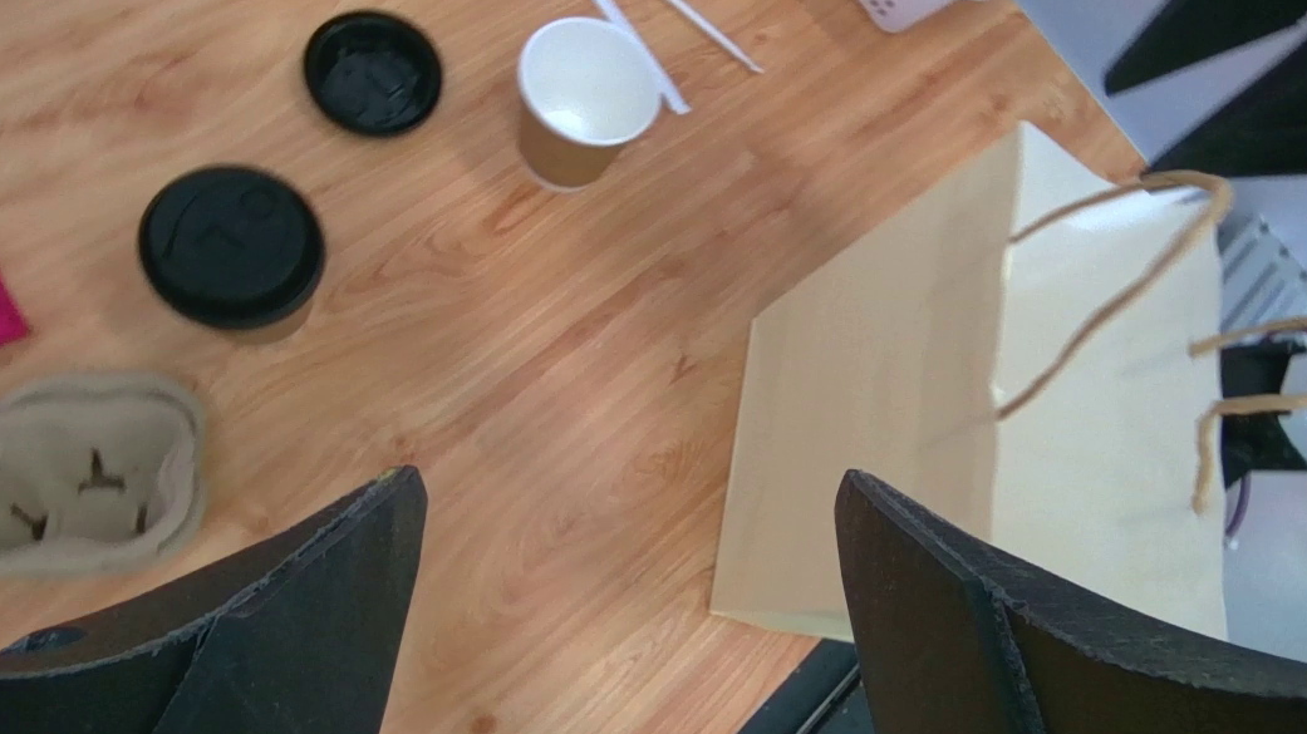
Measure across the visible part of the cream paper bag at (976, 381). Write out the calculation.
True span ~ 27.2 cm
Opposite edges: (745, 379), (1218, 385)
Apparent span = sqrt((1218 - 745)**2 + (385 - 379)**2) = 473 px
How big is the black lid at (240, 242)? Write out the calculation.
True span ~ 8.3 cm
Opposite edges: (153, 286), (310, 208)
Apparent span = sqrt((310 - 153)**2 + (286 - 208)**2) = 175 px
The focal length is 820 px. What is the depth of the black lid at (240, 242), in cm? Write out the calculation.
Distance = focal length * true span / apparent span = 820 * 8.3 / 175 = 38.9 cm
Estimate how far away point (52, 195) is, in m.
0.48
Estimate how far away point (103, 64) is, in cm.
50.8
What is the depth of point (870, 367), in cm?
40.3
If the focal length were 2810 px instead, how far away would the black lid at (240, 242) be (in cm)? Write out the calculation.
Distance = focal length * true span / apparent span = 2810 * 8.3 / 175 = 133.3 cm
